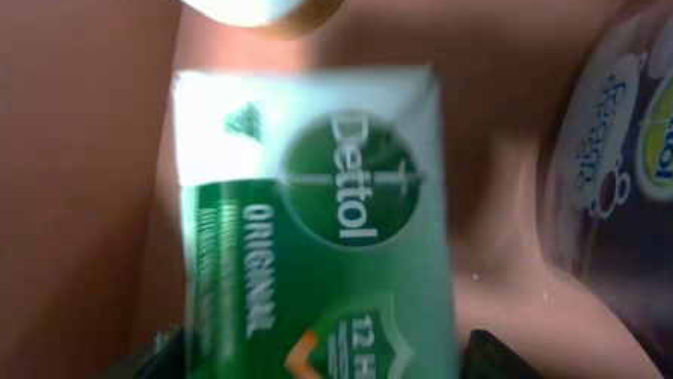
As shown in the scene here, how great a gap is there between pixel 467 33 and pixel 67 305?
0.483 feet

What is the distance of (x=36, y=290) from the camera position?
0.13 metres

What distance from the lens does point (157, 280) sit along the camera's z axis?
0.18 m

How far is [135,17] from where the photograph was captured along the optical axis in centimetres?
14.6

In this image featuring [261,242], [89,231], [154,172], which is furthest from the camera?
[154,172]

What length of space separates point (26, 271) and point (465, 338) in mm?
131

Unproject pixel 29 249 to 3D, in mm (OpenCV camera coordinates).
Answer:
(-80, 16, 124)

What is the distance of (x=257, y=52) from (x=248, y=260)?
113mm

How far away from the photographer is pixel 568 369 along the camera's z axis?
155 mm

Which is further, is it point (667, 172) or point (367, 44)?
point (367, 44)

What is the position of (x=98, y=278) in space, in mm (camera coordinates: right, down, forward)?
(-77, 29, 156)

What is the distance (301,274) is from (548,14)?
122 millimetres

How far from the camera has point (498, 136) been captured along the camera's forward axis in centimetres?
15.4

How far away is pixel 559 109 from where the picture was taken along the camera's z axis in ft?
0.49

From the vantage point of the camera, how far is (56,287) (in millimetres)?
137

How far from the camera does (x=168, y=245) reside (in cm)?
17.8

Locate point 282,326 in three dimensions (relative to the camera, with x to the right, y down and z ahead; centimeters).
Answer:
(-0.8, 2.0, 7.2)

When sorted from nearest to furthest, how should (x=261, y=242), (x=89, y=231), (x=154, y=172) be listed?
(x=261, y=242) < (x=89, y=231) < (x=154, y=172)

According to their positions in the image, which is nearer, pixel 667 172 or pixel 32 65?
pixel 667 172

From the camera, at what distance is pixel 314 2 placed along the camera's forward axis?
142mm

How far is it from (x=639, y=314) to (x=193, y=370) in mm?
69

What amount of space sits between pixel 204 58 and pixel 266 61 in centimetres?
2.3

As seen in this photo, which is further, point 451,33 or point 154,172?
point 154,172
